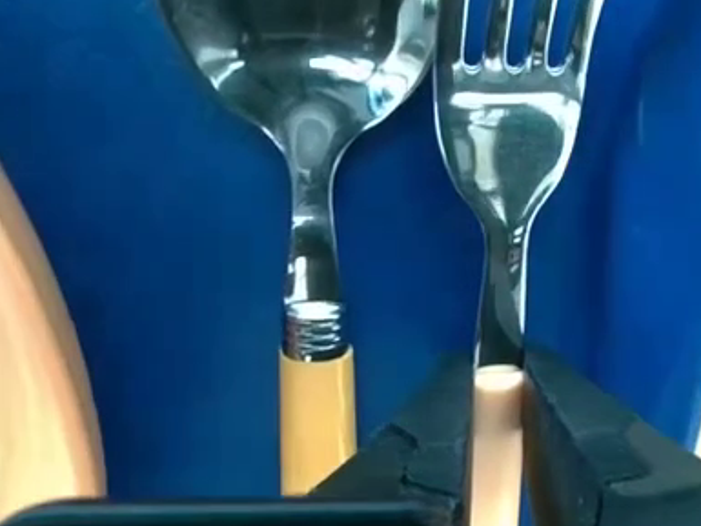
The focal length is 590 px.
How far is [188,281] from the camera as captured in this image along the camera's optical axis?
117mm

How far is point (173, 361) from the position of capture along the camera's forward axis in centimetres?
12.4

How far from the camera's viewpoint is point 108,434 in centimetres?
13.1

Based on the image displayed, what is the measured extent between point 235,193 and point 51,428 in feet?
0.178

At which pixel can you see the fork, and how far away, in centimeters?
[503, 124], 9.2 centimeters

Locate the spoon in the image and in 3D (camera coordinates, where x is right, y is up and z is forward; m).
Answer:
[308, 88], at (-0.006, 0.027, 0.093)

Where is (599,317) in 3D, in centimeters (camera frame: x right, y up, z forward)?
(4.8, -1.0, 10.7)

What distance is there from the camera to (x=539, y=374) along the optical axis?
8.8 cm

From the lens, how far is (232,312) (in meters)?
0.119

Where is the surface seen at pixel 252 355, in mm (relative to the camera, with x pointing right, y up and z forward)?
(-19, -19, 122)

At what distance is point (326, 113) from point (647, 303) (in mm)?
65

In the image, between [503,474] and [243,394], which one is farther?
[243,394]

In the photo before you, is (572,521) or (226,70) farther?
(226,70)

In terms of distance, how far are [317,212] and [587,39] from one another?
5.1 centimetres

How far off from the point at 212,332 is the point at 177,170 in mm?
32

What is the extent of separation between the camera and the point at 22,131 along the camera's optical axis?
109 mm

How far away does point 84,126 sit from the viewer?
10.8cm

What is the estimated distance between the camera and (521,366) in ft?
0.310

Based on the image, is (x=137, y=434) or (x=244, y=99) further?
(x=137, y=434)
